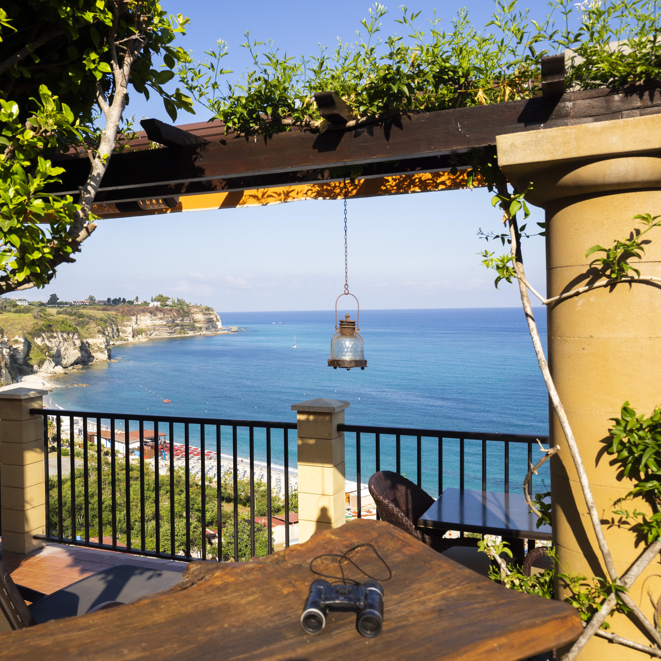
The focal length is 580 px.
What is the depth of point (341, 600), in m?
1.647
